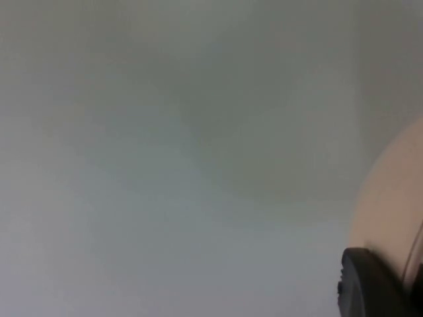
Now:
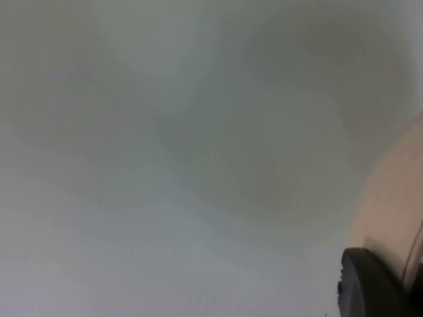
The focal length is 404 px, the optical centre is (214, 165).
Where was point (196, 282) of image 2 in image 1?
[301, 275]
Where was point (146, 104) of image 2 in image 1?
[298, 101]
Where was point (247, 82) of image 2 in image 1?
[396, 95]
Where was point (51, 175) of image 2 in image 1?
[197, 153]
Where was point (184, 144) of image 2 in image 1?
[323, 144]
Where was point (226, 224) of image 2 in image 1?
[341, 227]
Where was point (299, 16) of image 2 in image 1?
out of view
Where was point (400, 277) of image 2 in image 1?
on the gripper
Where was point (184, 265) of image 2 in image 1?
[294, 258]
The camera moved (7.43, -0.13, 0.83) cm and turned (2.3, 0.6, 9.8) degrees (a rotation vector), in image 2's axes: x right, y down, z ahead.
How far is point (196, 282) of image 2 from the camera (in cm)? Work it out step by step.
Match in image 1: (301, 275)
Lens distortion: small
Corrected for the turn = (301, 275) rotated by (-2.3, -0.6, -9.8) degrees = (317, 276)
Shift in x = 317 - 196 = 121 px
Pixels from centre = 317 - 214 = 103 px
Depth = (focal length * move right - pixels from centre * move ahead) / shift = (404 * 7.43 - 103 * 0.83) / 121 = (3001.72 - 85.49) / 121 = 2916.23 / 121 = 24.1 cm
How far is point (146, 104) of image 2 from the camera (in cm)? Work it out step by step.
Match in image 1: (298, 101)
Lens distortion: small
Corrected for the turn = (298, 101) rotated by (-2.3, -0.6, -9.8) degrees = (282, 105)
Shift in x = 282 - 146 = 136 px
Pixels from centre = 282 - 214 = 68 px
Depth = (focal length * move right - pixels from centre * move ahead) / shift = (404 * 7.43 - 68 * 0.83) / 136 = (3001.72 - 56.44) / 136 = 2945.28 / 136 = 21.7 cm
